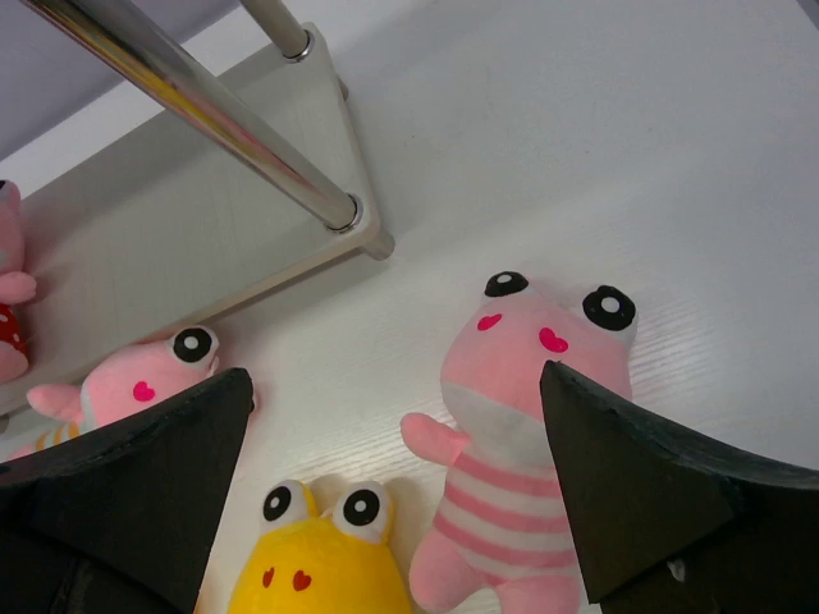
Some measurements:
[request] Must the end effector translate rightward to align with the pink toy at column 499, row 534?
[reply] yep
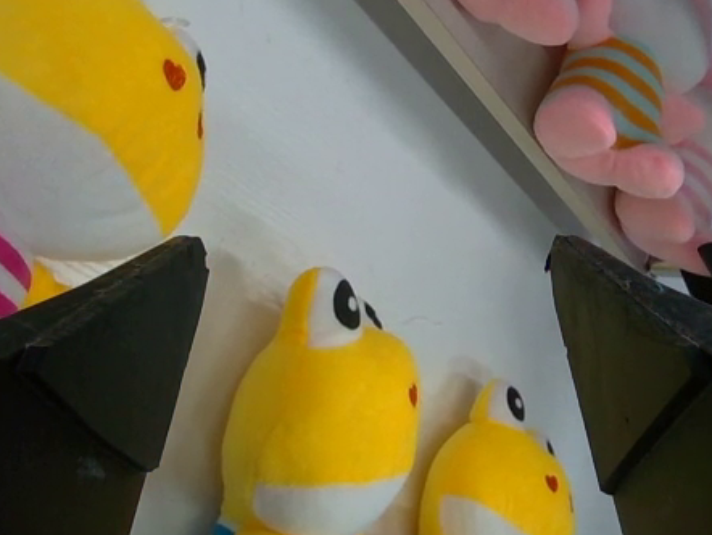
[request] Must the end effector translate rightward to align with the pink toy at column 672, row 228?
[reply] yep
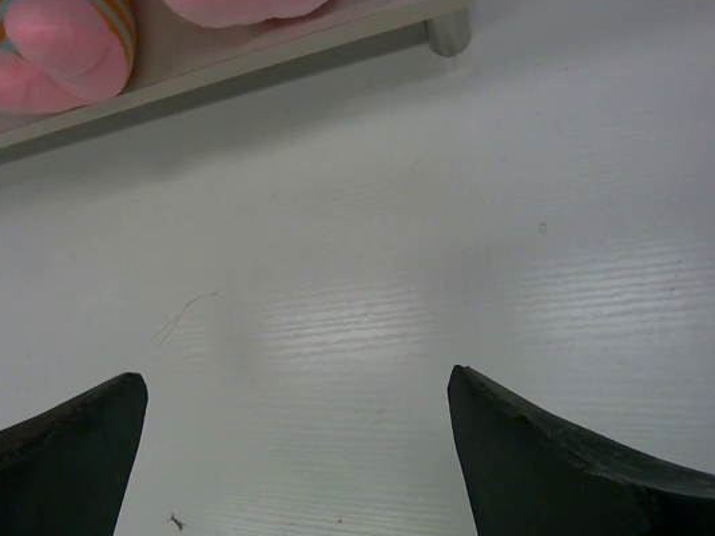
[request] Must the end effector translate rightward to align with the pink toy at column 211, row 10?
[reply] nope
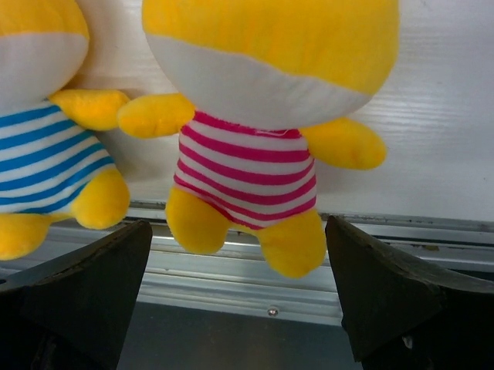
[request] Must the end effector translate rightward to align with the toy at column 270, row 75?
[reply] yep
